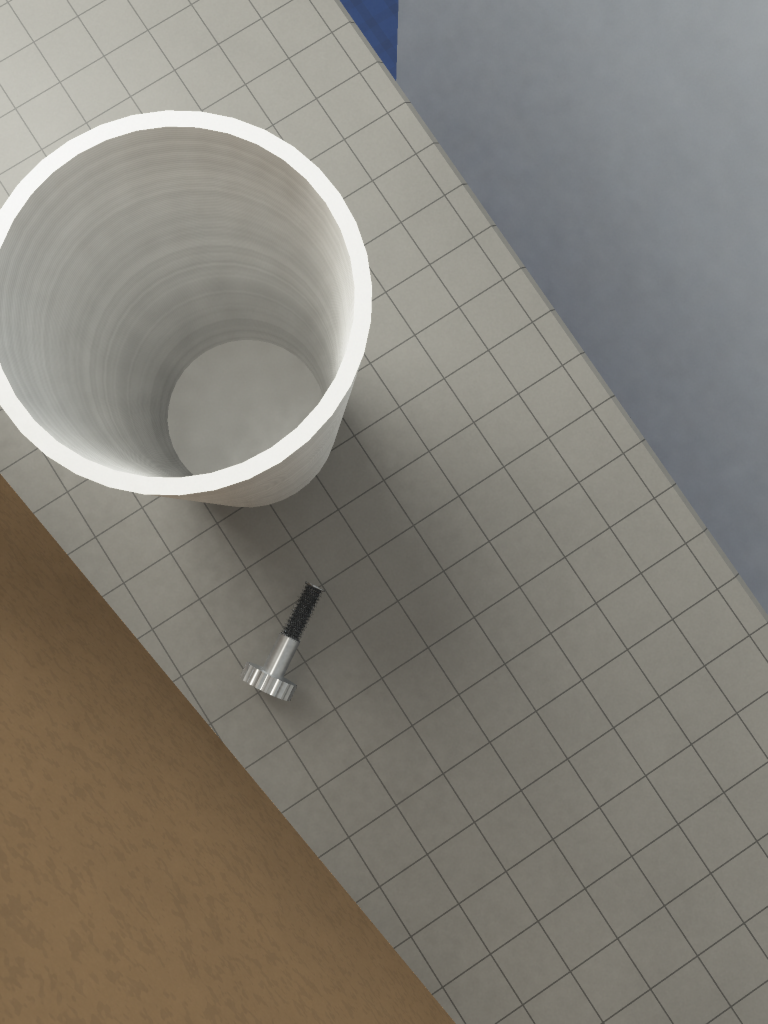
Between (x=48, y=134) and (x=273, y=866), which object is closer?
(x=273, y=866)

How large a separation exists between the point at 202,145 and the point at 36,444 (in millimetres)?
62

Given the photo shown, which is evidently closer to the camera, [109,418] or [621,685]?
[109,418]

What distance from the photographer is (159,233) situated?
201 millimetres

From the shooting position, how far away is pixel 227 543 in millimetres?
257

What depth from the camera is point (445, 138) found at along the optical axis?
2.831 ft

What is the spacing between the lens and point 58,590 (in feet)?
0.724

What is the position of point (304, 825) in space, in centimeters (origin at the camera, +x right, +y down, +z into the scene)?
(-2.1, 8.1, 24.8)

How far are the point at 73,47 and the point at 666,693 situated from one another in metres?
0.245

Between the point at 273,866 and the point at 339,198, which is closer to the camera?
the point at 339,198

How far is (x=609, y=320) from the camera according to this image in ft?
2.527

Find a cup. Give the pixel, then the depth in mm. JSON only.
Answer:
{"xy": [181, 309], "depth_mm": 233}

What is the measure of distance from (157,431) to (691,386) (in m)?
0.546

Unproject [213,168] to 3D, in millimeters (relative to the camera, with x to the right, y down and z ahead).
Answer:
(-32, -65, 181)

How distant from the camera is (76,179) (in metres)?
0.173

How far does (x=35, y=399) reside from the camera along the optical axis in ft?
0.563

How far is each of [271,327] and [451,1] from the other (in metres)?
0.554

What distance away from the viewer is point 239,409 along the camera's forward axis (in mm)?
257
